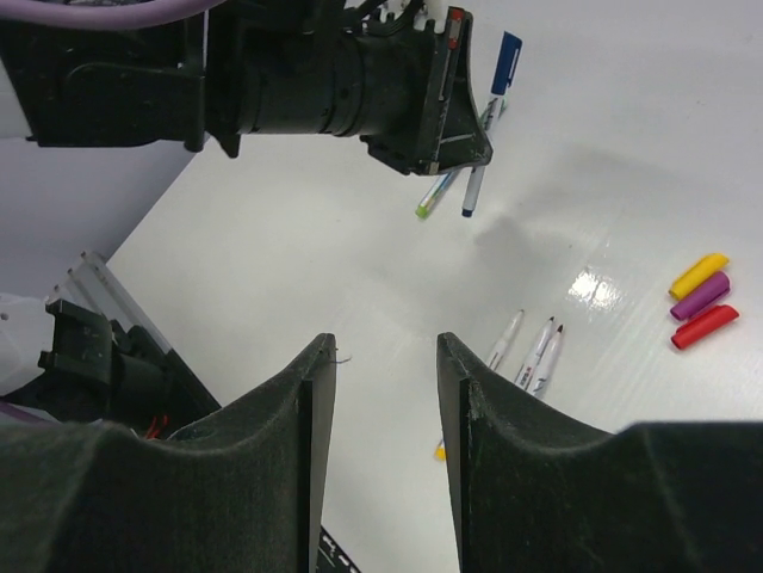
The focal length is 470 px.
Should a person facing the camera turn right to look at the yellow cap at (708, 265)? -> No.
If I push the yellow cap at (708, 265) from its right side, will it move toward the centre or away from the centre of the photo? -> Toward the centre.
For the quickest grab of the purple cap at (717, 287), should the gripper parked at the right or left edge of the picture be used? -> Right.
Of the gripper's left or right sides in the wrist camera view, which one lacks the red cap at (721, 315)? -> Left.
